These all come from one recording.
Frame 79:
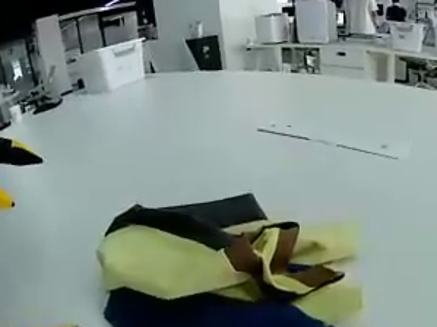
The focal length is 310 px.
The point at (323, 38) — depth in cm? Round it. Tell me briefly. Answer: Roughly 226cm from the viewpoint.
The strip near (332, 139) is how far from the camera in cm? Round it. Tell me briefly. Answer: Looks like 54cm.
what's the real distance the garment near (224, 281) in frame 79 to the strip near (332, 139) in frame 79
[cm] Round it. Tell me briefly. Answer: Best guess: 40cm.
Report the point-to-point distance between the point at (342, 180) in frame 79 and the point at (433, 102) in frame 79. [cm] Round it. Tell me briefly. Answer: Close to 57cm.
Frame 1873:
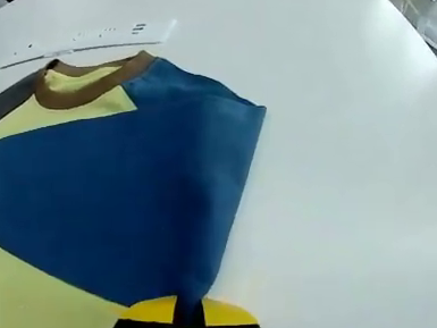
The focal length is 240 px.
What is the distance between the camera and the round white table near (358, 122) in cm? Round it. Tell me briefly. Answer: 18cm, roughly.
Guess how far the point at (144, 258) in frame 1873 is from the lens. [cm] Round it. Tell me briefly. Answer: Roughly 11cm from the viewpoint.
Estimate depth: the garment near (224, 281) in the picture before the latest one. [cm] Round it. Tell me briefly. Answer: 22cm or so.
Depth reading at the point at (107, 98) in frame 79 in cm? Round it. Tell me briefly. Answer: 127cm.
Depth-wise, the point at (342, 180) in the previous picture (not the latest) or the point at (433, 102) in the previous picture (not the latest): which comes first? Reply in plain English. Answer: Going with the point at (342, 180) in the previous picture (not the latest).
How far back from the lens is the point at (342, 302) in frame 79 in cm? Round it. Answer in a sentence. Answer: The camera is 19cm from the point at (342, 302) in frame 79.
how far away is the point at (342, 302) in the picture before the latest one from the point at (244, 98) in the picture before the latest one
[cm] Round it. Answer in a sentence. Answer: That's roughly 75cm.
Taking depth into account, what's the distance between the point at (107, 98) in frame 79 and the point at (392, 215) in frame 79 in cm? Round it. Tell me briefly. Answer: Around 123cm.
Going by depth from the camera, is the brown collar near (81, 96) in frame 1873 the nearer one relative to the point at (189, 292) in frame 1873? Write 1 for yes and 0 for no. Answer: 0
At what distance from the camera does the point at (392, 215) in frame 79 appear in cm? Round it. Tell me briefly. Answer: 32cm.
